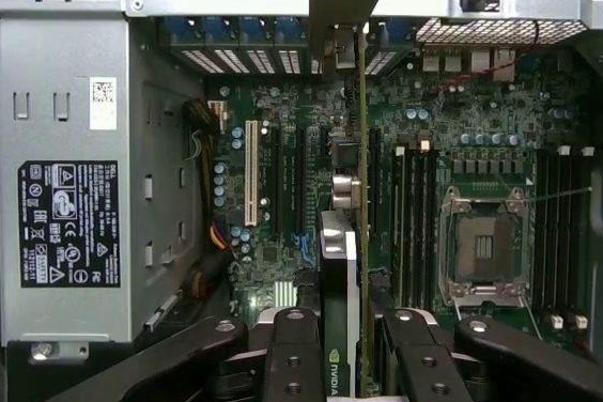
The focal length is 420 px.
What's the minimum gripper opening that fits around the CPU socket seen at <482, 256>? No need to be exact. Use a full sentence.
The physical width of the CPU socket seen at <482, 256> comes out to 3 inches.
How far back from the lens is the CPU socket seen at <482, 256>? No need to be exact. Use a full sentence.
The z-distance from the camera to the CPU socket seen at <482, 256> is 14 inches.
